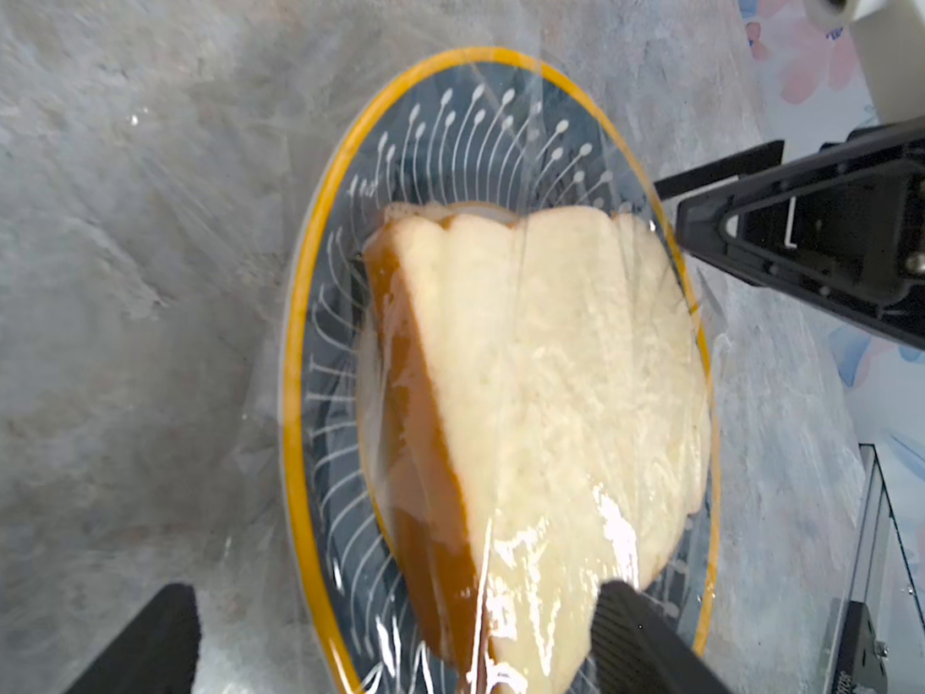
Tell me how to nudge the arm so it's aiming right at the plastic wrap at 493,379.
Options: left: 0.023 m, up: 0.002 m | right: 0.023 m, up: 0.002 m
Answer: right: 0.023 m, up: 0.002 m
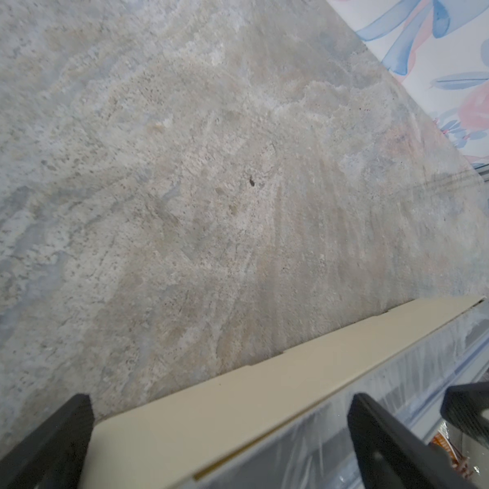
Tell me how to nudge the arm so it's aiming right at the plastic wrap at 303,455.
Options: left: 0.027 m, down: 0.013 m | right: 0.027 m, down: 0.013 m
Answer: right: 0.027 m, down: 0.013 m
